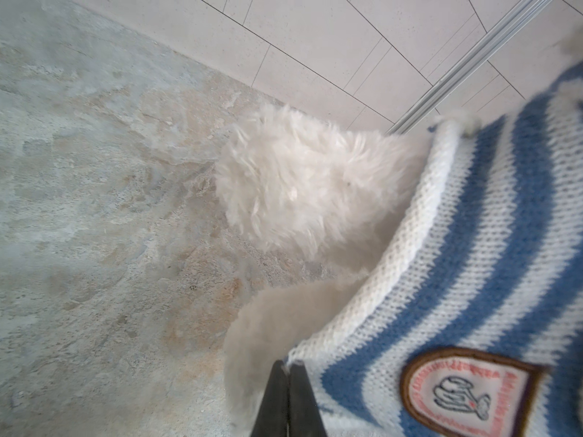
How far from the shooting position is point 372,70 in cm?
59.6

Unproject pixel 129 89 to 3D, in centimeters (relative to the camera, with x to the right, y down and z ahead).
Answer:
(-20.5, -15.1, 31.2)

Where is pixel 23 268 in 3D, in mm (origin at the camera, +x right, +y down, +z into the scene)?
(-191, 33, 167)

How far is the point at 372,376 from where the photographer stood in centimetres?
8.5

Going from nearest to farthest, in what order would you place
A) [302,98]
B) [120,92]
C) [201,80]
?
1. [120,92]
2. [201,80]
3. [302,98]

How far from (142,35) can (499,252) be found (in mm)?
536

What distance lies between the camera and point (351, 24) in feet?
1.647

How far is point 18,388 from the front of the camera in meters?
0.137

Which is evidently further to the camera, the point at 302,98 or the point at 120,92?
the point at 302,98

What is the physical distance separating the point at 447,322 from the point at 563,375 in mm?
29

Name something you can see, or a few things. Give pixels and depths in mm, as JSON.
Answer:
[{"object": "striped shirt", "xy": [498, 245], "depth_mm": 69}]

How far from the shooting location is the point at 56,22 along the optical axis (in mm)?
302

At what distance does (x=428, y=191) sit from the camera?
0.250 ft

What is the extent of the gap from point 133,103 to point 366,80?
51.6 centimetres

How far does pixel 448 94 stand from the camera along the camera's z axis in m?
0.676

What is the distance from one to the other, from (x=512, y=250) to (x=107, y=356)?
234mm

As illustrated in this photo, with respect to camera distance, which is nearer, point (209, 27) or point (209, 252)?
point (209, 252)

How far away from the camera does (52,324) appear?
16.1 centimetres
